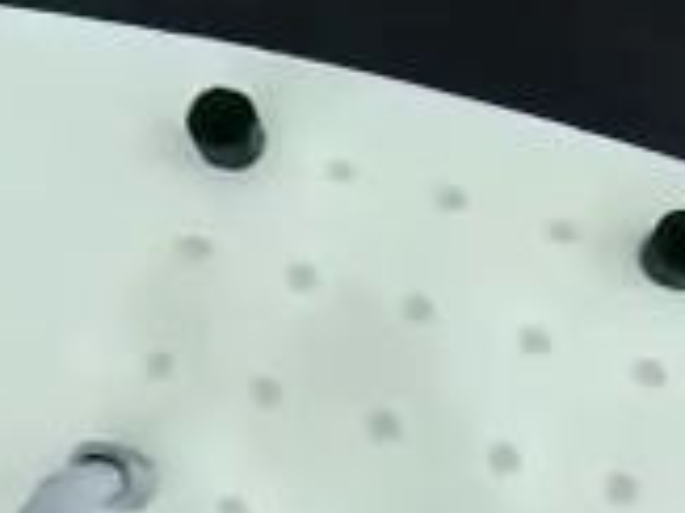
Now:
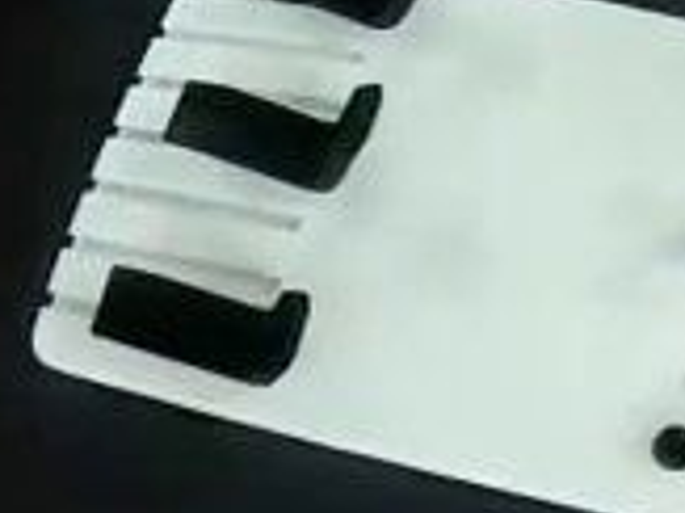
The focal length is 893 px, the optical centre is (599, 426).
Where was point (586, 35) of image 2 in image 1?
[1, 72]
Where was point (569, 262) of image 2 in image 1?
out of view
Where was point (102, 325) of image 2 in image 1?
out of view
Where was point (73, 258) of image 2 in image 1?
out of view
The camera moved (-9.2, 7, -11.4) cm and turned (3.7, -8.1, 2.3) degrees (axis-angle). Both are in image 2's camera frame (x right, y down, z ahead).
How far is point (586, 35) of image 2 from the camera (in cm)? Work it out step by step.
In image 1: (1, 72)
Lens distortion: too large to triangulate
Depth by eye ≈ 26.4 cm
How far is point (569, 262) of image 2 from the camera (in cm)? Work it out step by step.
In image 1: out of view, so can't triangulate
Depth by eye ≈ 25.0 cm
